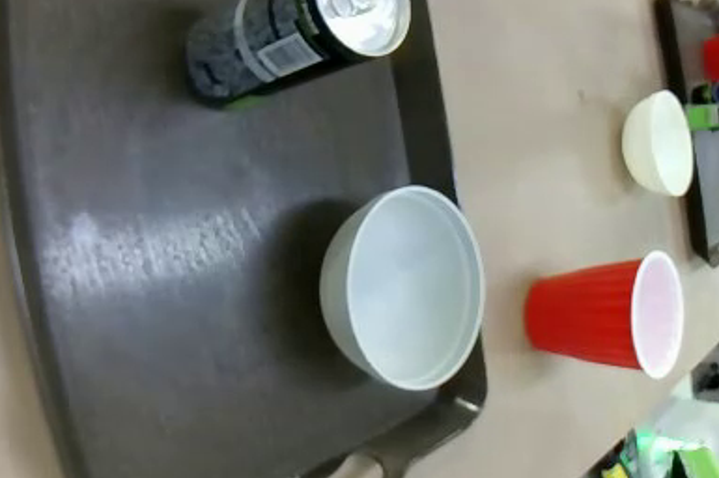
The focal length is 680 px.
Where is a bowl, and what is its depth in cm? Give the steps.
Pixel: (402, 273)
Edge pixels: (379, 197), (427, 389)
Size in the image = sqrt((427 - 379)^2 + (389 - 197)^2) = 198 px
True size ≈ 12.0 cm
Depth = focal length * true size / size in the image = 680 * 12.0 / 198 = 41.2 cm
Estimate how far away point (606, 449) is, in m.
0.645
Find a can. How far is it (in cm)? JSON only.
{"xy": [338, 6], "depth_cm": 26.2}
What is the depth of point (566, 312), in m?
0.513
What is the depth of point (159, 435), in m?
0.317
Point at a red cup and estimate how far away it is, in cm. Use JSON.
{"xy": [613, 314], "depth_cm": 47.7}
